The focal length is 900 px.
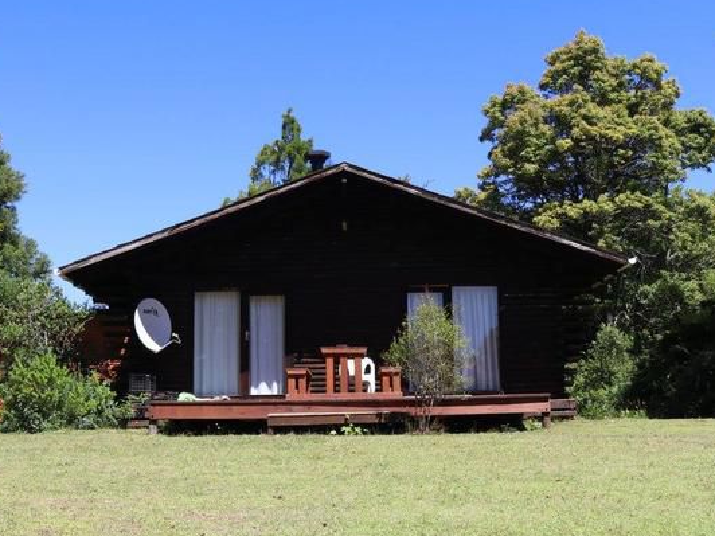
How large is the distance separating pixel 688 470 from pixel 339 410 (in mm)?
5917

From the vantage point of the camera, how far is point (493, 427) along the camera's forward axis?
14.6m

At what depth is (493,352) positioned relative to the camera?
1668 centimetres

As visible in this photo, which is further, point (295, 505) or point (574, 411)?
point (574, 411)

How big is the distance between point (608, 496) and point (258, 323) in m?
9.72

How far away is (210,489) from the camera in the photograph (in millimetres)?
8402

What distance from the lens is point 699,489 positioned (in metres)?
8.10

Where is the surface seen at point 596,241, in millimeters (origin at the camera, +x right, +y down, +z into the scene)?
(7188, -810, 27395)

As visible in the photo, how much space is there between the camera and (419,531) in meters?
6.45

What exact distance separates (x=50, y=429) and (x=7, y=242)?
23597 mm

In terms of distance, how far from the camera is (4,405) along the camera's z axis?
1493 cm

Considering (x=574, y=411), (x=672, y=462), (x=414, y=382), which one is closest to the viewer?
(x=672, y=462)

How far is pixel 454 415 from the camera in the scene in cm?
1414

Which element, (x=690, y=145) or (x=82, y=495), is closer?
(x=82, y=495)

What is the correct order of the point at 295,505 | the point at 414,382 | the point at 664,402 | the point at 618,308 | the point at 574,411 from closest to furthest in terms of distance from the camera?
the point at 295,505
the point at 414,382
the point at 574,411
the point at 664,402
the point at 618,308

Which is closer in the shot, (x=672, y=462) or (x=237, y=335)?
(x=672, y=462)

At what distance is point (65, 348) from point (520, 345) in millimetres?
8481

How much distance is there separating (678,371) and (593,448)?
9873 mm

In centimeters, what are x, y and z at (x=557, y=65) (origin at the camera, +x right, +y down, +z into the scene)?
(665, -677, 3026)

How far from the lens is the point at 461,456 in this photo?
1061 cm

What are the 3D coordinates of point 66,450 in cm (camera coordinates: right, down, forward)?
(-374, 235, 1157)

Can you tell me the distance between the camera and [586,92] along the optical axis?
2969 centimetres

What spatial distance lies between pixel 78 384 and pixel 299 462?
6.43m
